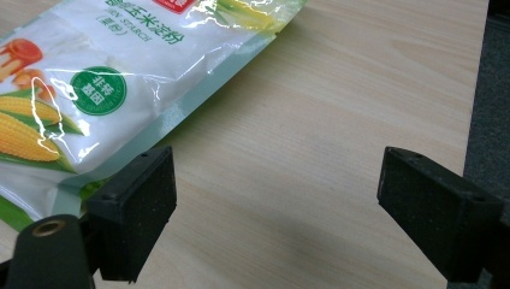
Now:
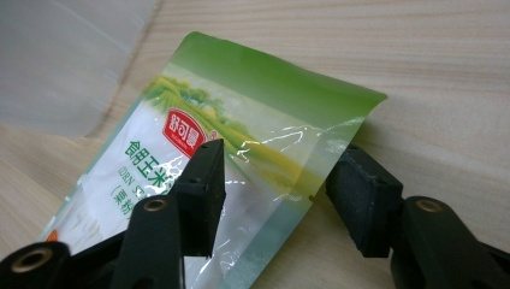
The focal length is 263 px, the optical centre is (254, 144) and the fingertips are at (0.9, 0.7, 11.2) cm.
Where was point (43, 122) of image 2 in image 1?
out of view
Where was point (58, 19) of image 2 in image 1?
out of view
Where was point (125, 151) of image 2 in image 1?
[105, 1]
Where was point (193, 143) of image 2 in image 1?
[182, 3]
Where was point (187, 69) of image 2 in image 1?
out of view
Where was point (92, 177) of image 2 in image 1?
[66, 9]
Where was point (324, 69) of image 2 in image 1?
out of view
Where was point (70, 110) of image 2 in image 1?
out of view
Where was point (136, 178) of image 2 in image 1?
[123, 15]
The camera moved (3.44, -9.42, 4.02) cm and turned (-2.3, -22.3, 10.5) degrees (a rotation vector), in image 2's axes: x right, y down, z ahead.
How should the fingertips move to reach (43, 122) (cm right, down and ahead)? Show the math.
Match in image 1: out of view, so can't triangulate
Estimated depth ~ 18.3 cm
Right of the camera ~ -14.9 cm
Down from the camera ~ -1.5 cm
From the fingertips = (right, down, depth) - fingertips = (-14.9, -1.5, 18.3) - (0.9, 0.7, 11.2) = (-15.8, -2.2, 7.1) cm
Is that point where the fingertips would close? no
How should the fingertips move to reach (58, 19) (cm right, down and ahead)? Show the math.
Match in image 1: out of view, so can't triangulate
Estimated depth ~ 16.6 cm
Right of the camera ~ -12.6 cm
Down from the camera ~ -7.9 cm
From the fingertips = (right, down, depth) - fingertips = (-12.6, -7.9, 16.6) - (0.9, 0.7, 11.2) = (-13.5, -8.6, 5.4) cm
Is that point where the fingertips would close? no
